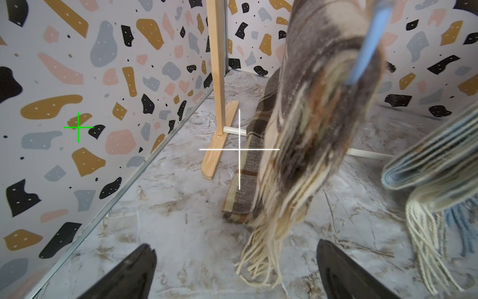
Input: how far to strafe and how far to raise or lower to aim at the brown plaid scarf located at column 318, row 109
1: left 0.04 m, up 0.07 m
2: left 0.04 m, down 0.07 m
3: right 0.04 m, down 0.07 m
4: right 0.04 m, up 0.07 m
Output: 4
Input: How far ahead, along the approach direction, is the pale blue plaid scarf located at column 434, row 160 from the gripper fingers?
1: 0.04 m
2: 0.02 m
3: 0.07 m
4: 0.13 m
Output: 4
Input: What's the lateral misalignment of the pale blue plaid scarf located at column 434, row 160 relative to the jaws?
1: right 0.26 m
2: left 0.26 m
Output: 1
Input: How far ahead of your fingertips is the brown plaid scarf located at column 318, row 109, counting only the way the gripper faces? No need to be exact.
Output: 0.02 m
